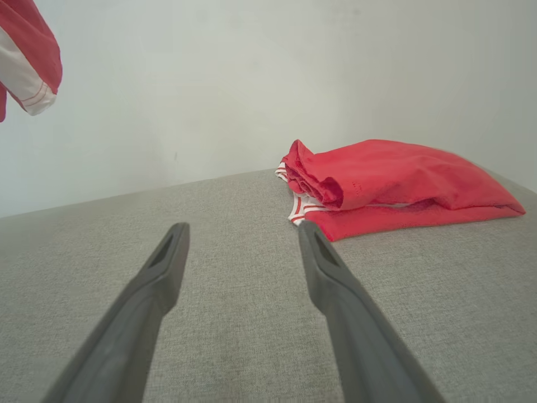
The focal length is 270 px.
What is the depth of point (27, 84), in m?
0.240
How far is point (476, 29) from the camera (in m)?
0.485
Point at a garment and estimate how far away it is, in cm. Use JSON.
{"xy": [378, 185], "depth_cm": 23.2}
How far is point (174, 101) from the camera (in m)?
0.521
